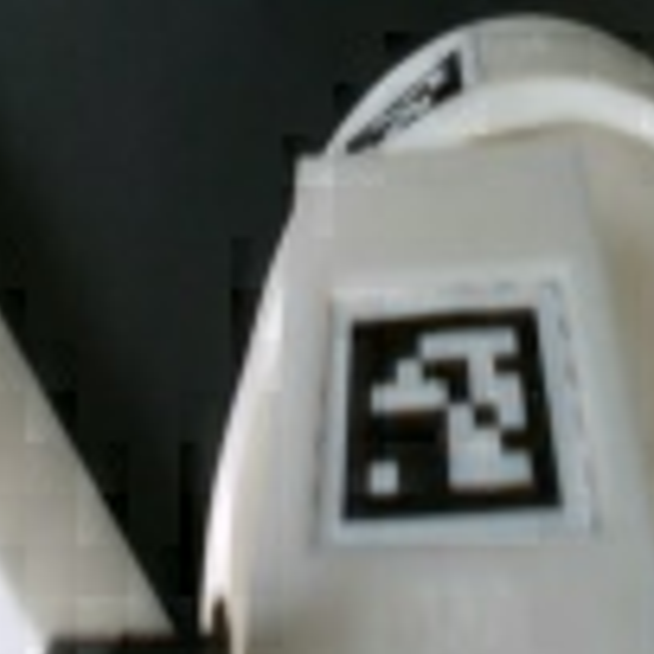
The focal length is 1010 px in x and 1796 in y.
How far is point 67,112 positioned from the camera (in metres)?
0.171

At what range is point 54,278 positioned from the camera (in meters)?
0.176

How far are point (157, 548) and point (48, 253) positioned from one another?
0.035m

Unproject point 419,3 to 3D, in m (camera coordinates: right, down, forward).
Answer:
(0.015, -0.030, 0.163)

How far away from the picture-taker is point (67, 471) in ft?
0.566

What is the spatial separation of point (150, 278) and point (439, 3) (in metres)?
0.056

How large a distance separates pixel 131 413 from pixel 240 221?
2.7 cm

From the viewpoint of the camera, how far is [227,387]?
0.581 ft

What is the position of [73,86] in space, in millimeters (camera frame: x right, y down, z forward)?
(-42, -23, 170)

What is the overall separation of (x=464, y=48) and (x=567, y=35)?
17 millimetres

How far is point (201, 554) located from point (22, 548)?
0.117 ft

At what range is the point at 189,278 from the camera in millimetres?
174

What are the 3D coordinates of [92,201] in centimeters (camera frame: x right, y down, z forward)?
(-3.9, -1.2, 17.3)

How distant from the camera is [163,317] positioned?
0.577ft

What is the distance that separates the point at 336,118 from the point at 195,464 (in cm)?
4.3

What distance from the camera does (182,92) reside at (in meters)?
0.169

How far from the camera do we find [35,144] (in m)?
0.172

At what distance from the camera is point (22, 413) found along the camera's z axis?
0.555ft
